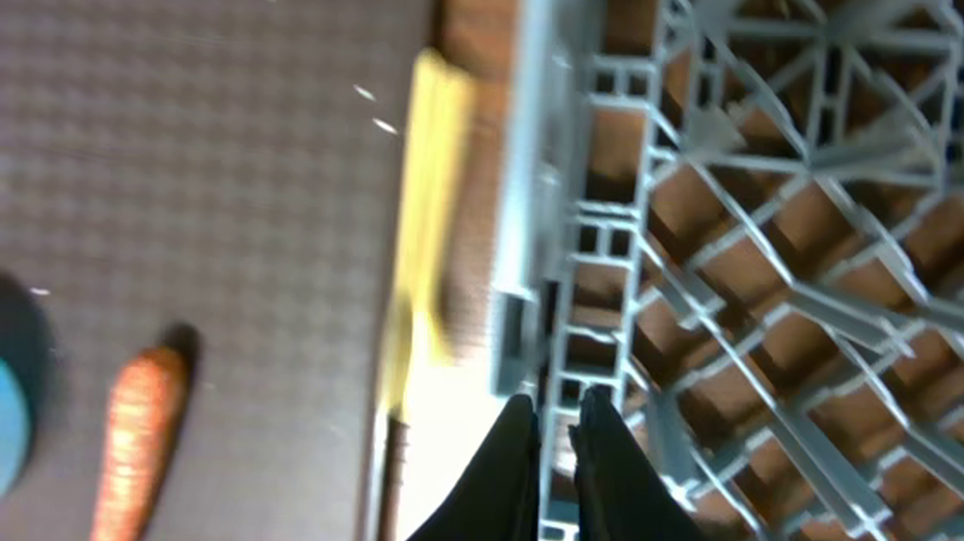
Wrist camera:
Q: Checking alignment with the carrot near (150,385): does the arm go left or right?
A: left
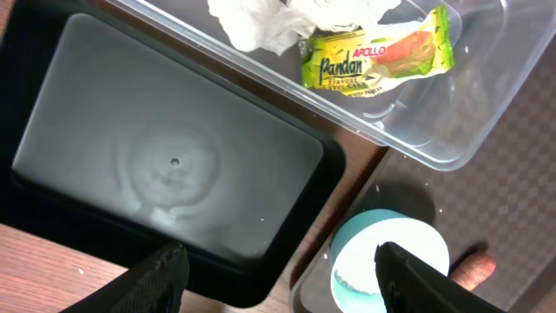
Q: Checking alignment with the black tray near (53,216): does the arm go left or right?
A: left
